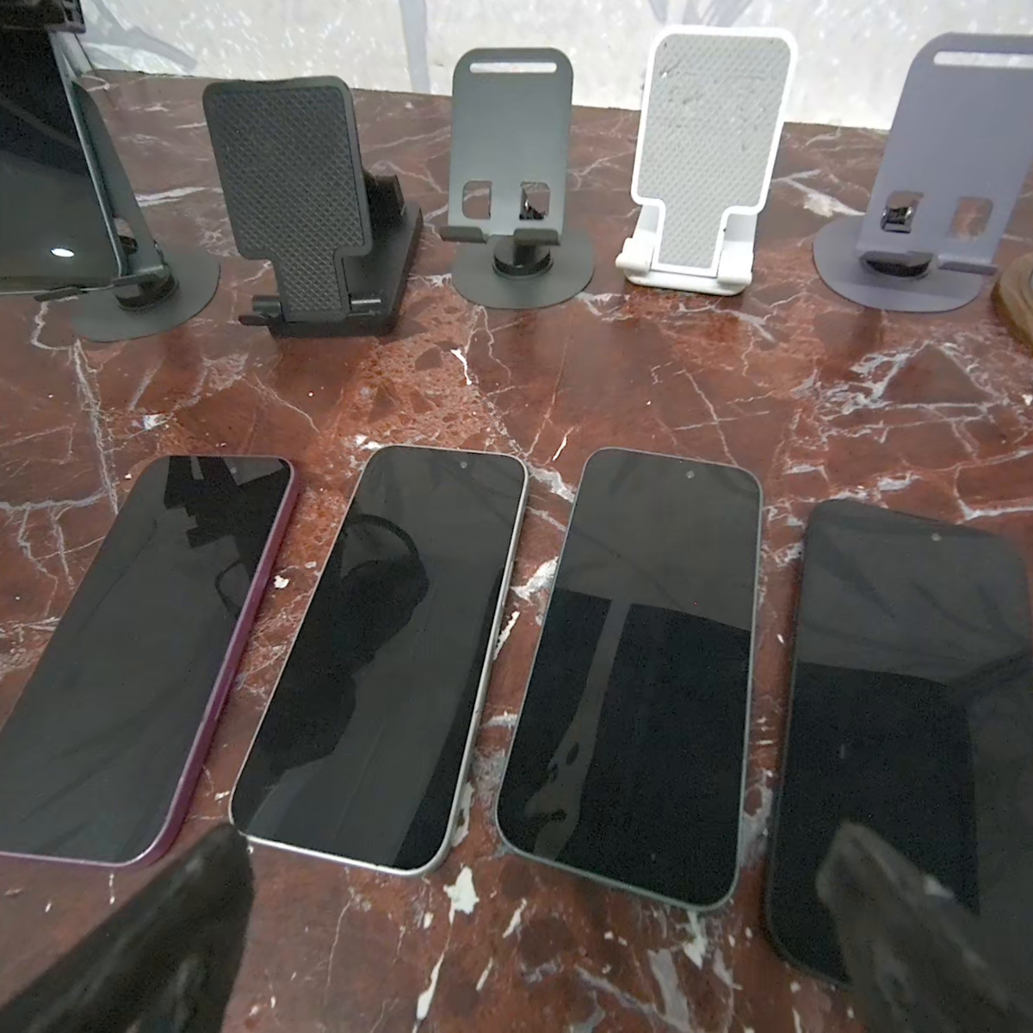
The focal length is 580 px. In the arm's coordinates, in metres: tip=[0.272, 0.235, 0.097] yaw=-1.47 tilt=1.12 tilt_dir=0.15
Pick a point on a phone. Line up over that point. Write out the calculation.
Phone: at (4, 170)
Going straight down, the gripper lands at: (556, 914)
Offset right in the picture ≈ -0.235 m
Offset up in the picture ≈ 0.266 m
Picture right, in the arm's axes = (cos(yaw), sin(yaw)) = (cos(-1.47), sin(-1.47)) = (0.101, -0.995)
Picture up, in the arm's axes = (-sin(yaw), cos(yaw)) = (0.995, 0.101)
Move = offset right × picture right + offset up × picture up = -0.235 × (0.101, -0.995) + 0.266 × (0.995, 0.101) = (0.241, 0.261) m
New position = tip + move = (0.272, 0.235) + (0.241, 0.261) = (0.513, 0.496) m
Length of the move = √(0.241² + 0.261²) = 0.355 m
Lined up already (within 0.02 m)? 0.355 ≥ 0.02, so no
